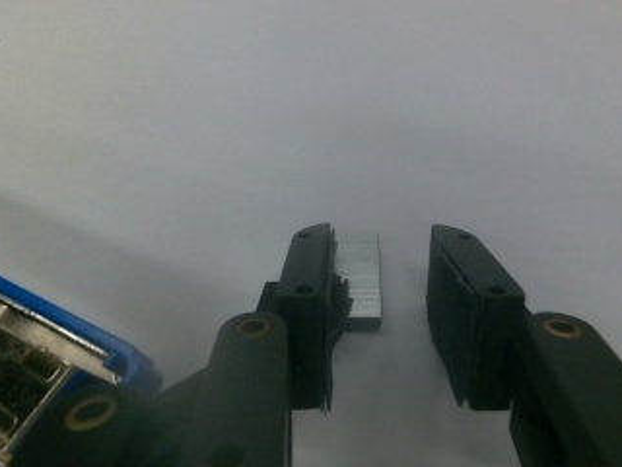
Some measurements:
Q: Work out how far the spot at (543, 333) is from the camera's viewpoint.
A: Approximately 2.4 inches.
Q: Depth of the spot at (140, 51) from the viewer?
A: That's 6.7 inches.
Q: Compare the spot at (275, 164) with the spot at (133, 296): which one is closer to the camera?
A: The spot at (133, 296).
Q: Is the spot at (506, 148) out past 3 inches from the camera? Reply YES or NO.
A: YES
Q: How much distance lies between the spot at (133, 296) and the spot at (391, 341), point to point?
A: Best guess: 2.7 inches.
